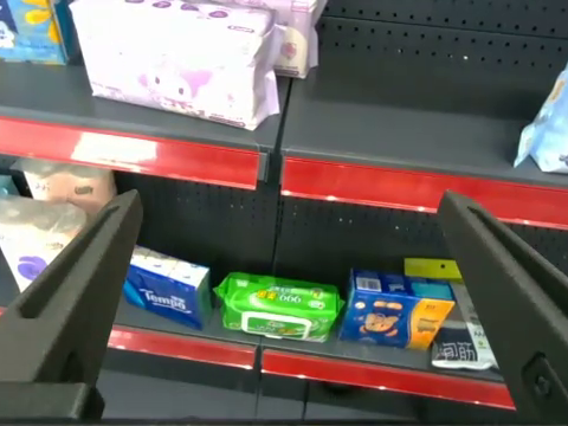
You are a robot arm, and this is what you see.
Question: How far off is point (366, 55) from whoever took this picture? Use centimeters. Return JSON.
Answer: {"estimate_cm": 60}

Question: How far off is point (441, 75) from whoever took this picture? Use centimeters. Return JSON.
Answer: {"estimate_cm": 57}

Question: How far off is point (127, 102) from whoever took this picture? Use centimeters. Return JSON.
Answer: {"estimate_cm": 42}

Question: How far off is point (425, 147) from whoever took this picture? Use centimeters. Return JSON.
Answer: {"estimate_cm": 41}

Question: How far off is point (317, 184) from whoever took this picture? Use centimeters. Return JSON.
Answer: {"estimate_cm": 39}

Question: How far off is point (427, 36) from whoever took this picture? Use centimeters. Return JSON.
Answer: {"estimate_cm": 58}

